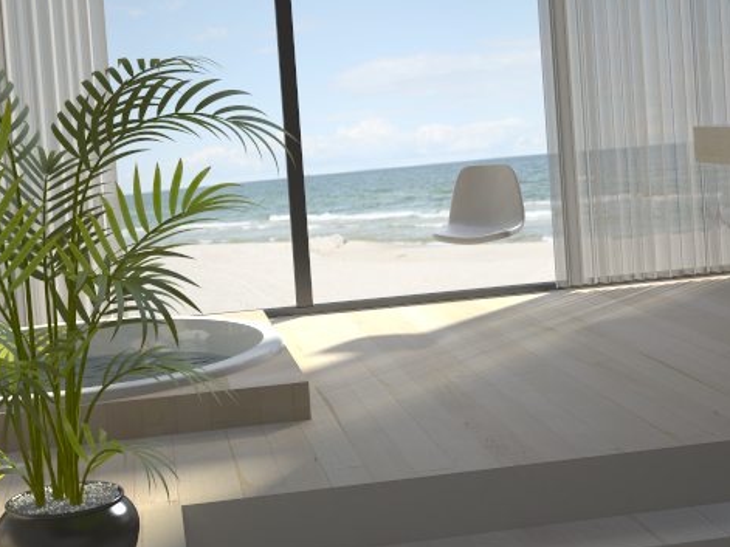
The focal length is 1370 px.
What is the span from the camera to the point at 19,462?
424 centimetres

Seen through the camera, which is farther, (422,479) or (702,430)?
(702,430)

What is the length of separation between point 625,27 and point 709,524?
3507 millimetres

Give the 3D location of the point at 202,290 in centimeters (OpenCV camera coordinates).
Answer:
(-199, 20, 1690)

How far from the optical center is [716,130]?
6.44 metres

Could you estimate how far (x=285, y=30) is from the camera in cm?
652

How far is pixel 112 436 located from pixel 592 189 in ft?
10.5

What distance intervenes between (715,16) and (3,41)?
3443 mm

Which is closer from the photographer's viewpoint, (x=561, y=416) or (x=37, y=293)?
(x=561, y=416)

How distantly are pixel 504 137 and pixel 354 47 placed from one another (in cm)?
217

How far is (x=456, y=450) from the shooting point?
4007 millimetres

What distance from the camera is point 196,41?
1654 centimetres

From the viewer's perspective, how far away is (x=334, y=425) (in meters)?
4.41

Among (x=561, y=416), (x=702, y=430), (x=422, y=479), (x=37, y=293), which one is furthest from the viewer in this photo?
(x=37, y=293)

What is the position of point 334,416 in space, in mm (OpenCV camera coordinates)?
(-101, 461, 4542)

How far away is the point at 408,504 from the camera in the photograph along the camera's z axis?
3755 millimetres

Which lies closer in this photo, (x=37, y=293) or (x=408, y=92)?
(x=37, y=293)

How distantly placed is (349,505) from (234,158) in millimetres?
13306

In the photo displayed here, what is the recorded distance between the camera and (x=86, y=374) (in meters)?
5.47

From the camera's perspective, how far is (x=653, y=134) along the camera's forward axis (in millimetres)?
6784

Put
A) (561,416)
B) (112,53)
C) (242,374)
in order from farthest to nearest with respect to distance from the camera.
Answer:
(112,53) > (242,374) > (561,416)

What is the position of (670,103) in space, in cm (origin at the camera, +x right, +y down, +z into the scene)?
(151, -85, 675)

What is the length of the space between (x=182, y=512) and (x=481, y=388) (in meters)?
1.46
